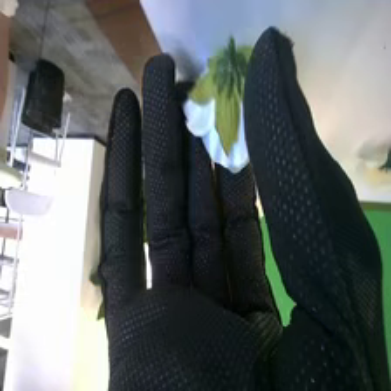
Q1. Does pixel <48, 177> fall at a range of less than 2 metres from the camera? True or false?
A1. false

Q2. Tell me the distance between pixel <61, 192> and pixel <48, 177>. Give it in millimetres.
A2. It's about 293 millimetres.

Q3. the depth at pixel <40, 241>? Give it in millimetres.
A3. Close to 2789 millimetres.

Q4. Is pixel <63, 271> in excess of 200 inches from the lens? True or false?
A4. false

